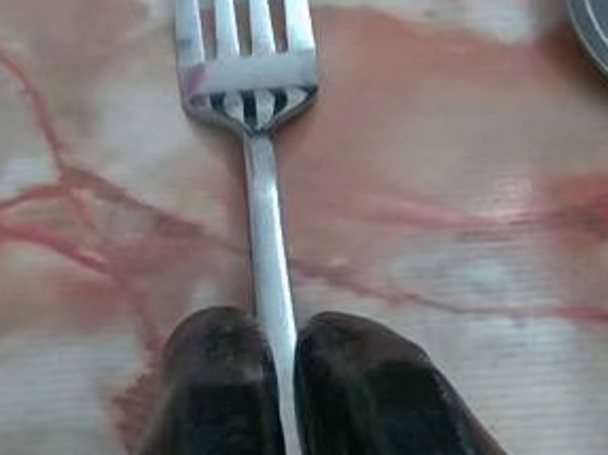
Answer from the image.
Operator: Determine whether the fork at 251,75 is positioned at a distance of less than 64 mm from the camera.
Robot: no
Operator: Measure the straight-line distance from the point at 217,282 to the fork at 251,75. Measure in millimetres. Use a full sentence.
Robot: The distance of the point at 217,282 from the fork at 251,75 is about 41 mm.
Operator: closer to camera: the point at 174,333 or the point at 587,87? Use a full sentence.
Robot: In the depth comparison of the point at 174,333 and the point at 587,87, the closer one is the point at 174,333.
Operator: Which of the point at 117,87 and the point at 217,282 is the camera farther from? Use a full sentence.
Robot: When the point at 117,87 and the point at 217,282 are compared by camera distance, the farther is the point at 117,87.
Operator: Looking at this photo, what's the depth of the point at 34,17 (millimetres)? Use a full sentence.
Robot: The camera is separated from the point at 34,17 by 162 mm.
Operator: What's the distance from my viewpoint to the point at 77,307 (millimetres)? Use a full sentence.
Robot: In camera coordinates, the point at 77,307 has a depth of 118 mm.
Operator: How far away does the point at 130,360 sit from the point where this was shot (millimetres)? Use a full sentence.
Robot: In camera coordinates, the point at 130,360 has a depth of 113 mm.
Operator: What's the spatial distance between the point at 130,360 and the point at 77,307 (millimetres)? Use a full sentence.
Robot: Between the point at 130,360 and the point at 77,307, the distance is 12 mm.
